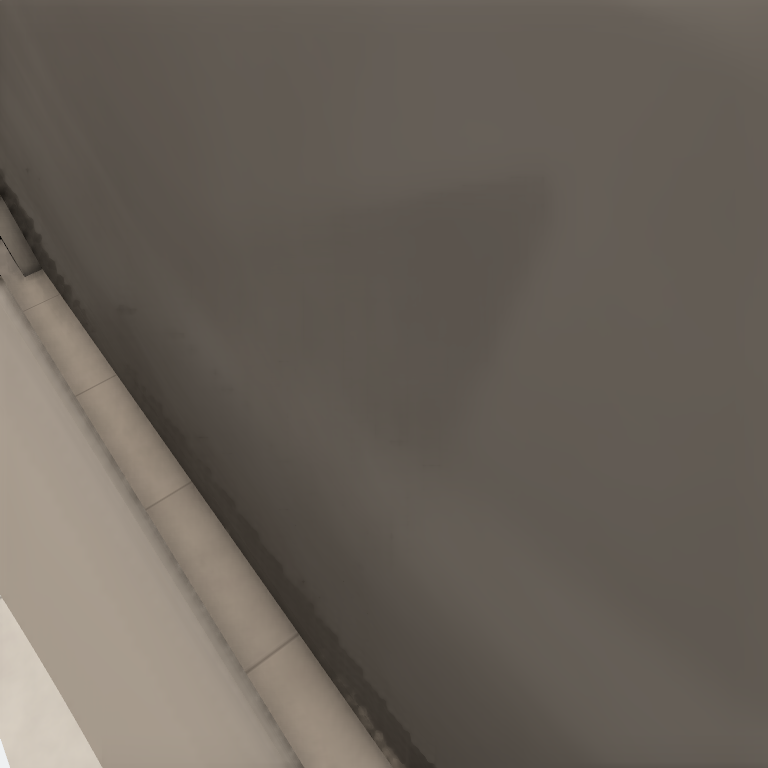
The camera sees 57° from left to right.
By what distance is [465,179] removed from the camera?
0.537 feet

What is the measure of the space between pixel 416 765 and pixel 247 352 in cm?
56.9

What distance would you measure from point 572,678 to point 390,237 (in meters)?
0.18

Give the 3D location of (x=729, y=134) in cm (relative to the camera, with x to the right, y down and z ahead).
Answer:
(5.1, -3.7, 10.5)

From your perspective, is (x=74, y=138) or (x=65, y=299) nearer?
(x=74, y=138)

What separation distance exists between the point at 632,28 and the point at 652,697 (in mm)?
194

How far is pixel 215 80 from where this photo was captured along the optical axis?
0.26 m

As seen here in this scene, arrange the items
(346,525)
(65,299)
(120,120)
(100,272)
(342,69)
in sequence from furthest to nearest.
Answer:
(65,299), (100,272), (346,525), (120,120), (342,69)

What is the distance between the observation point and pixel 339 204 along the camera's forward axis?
0.22 meters

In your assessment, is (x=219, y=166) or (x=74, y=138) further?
(x=74, y=138)

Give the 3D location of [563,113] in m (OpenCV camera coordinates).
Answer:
(0.033, -0.049, 0.129)

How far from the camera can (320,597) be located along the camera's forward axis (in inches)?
28.45

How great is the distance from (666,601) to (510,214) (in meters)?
0.11

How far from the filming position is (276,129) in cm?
23.5

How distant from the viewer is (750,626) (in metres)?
0.16

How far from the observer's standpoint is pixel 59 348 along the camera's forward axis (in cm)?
171.4

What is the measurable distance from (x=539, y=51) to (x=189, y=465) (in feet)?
3.90

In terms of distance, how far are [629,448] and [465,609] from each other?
0.19 meters

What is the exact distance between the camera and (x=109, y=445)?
4.857 feet

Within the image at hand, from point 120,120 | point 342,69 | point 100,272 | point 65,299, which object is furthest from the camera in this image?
point 65,299

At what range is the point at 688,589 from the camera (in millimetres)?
174

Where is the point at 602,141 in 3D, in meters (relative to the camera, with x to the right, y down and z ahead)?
(0.039, -0.043, 0.125)

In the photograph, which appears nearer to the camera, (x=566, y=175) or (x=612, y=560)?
(x=566, y=175)
